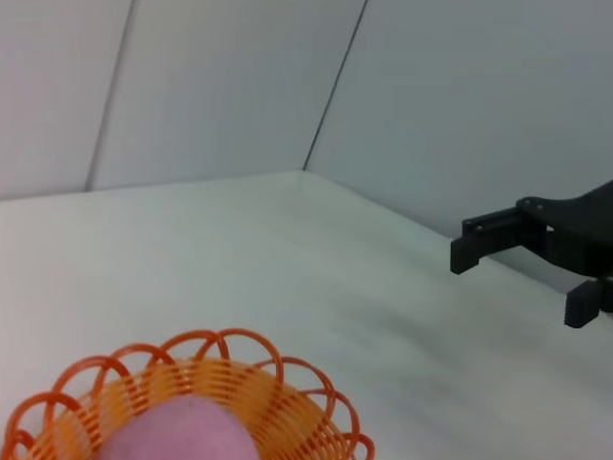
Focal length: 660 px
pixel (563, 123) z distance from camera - 30.9 inches
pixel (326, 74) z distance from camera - 33.4 inches
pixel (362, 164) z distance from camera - 35.1 inches
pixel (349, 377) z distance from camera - 16.5 inches
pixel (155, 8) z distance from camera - 21.0 inches
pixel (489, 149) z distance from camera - 32.4 inches
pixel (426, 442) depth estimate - 15.1 inches
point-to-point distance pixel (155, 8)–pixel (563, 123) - 19.3 inches
